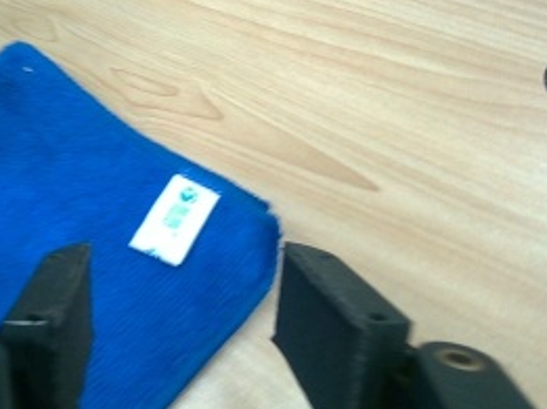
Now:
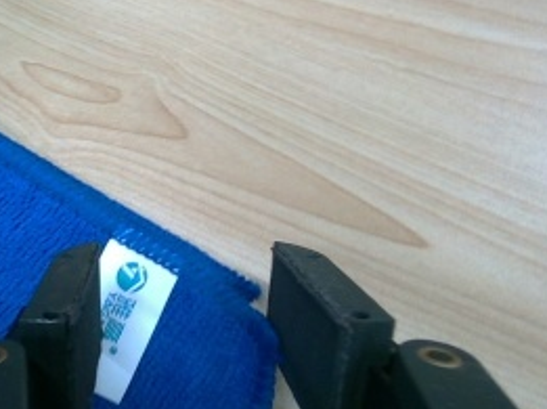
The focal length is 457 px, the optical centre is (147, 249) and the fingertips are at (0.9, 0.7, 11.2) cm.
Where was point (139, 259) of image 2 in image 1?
[194, 186]
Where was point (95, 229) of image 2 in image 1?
[166, 168]
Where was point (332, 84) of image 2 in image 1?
[321, 92]
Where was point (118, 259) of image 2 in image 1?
[180, 185]
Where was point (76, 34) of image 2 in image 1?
[148, 52]
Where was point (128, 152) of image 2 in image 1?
[182, 126]
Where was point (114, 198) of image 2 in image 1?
[175, 152]
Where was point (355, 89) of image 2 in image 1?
[337, 95]
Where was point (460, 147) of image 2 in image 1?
[405, 134]
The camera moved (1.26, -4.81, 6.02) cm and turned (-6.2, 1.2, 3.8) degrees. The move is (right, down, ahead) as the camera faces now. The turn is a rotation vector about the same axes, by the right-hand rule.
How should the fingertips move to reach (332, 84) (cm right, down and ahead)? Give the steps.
Same point in image 1: (321, 92)
Lens distortion: small
With the camera's turn undone = (321, 92) rotated by (6.2, -1.2, -3.8) degrees = (305, 24)
Disparity in y = 24 − 84 = -60 px
Pixels from centre = 24 − 249 = -225 px
Depth = (focal length × move down − pixels from centre × move ahead) / disparity = (457 × (-4.81) − (-225) × 6.02) / (-60) = (-2198.17 − (-1354.5)) / (-60) = -843.67 / (-60) = 14.1 cm
Right of the camera = (x − centre x) × depth / focal length = (332 − 147) × 14.1 / 457 = 5.7 cm
Down from the camera = (y − centre y) × depth / focal length = (84 − 249) × 14.1 / 457 = -5.1 cm
Offset = (right, down, depth) − fingertips = (5.7, -5.1, 14.1) − (0.9, 0.7, 11.2) = (4.8, -5.8, 2.9) cm
Would closing now pinch that exact spot? no
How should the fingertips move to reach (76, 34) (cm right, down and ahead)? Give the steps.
Same point in image 1: (148, 52)
Lens distortion: small
With the camera's turn undone = (148, 52) rotated by (6.2, -1.2, -3.8) degrees = (123, -9)
Disparity in x = 123 − 76 = 47 px
Pixels from centre = 123 − 147 = -24 px
Depth = (focal length × move right − pixels from centre × move ahead) / disparity = (457 × 1.26 − (-24) × 6.02) / 47 = (575.82 − (-144.48)) / 47 = 720.3 / 47 = 15.3 cm
Right of the camera = (x − centre x) × depth / focal length = (76 − 147) × 15.3 / 457 = -2.4 cm
Down from the camera = (y − centre y) × depth / focal length = (34 − 249) × 15.3 / 457 = -7.2 cm
Offset = (right, down, depth) − fingertips = (-2.4, -7.2, 15.3) − (0.9, 0.7, 11.2) = (-3.3, -7.9, 4.1) cm
Would closing now pinch that exact spot? no
